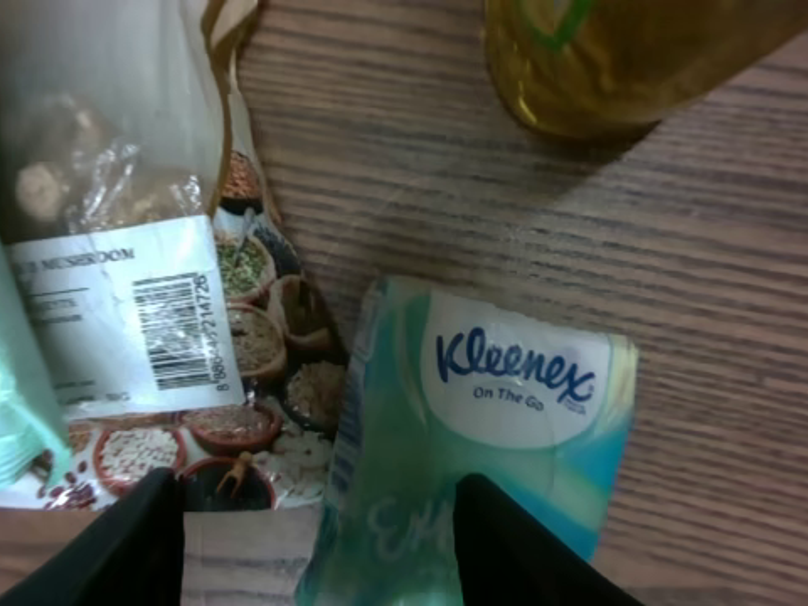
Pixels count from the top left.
Ignoring sideways offset, the yellow bottle is ahead of the fingertips along the gripper's pointing direction by 0.026 m.
To reach the yellow bottle, the hand has to go right.
As shown by the wrist cam, the gripper reaches the yellow bottle in aim by moving up.
